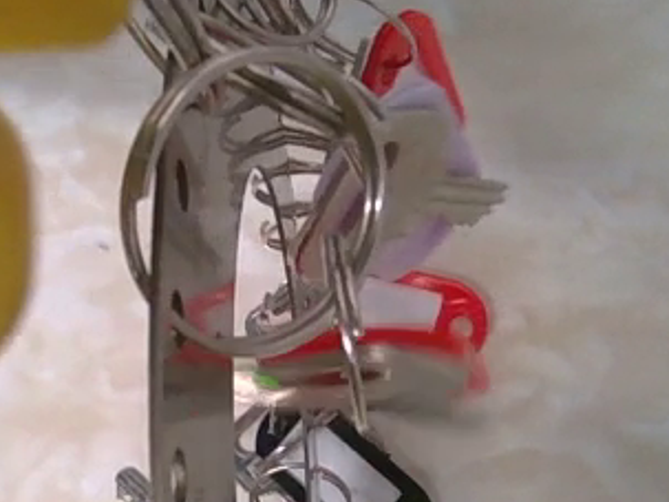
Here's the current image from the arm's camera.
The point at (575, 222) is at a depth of 215mm.
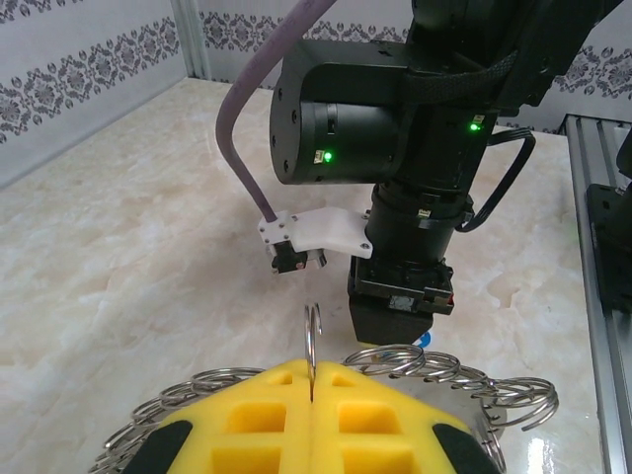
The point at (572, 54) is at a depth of 166mm.
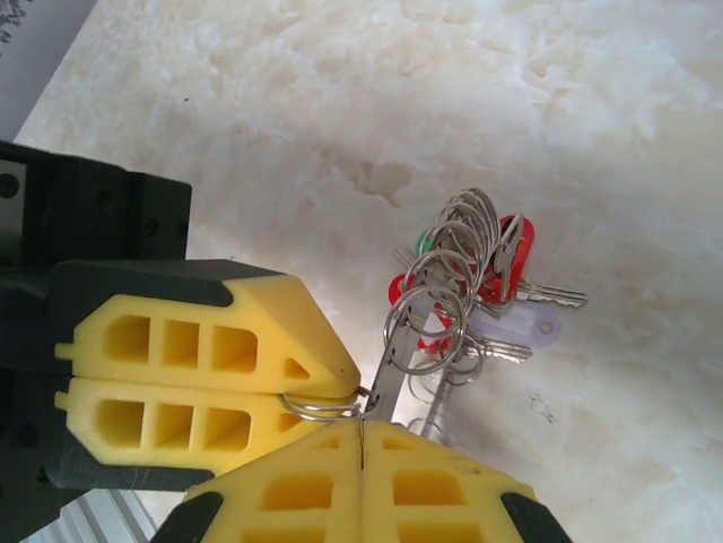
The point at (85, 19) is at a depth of 595mm.
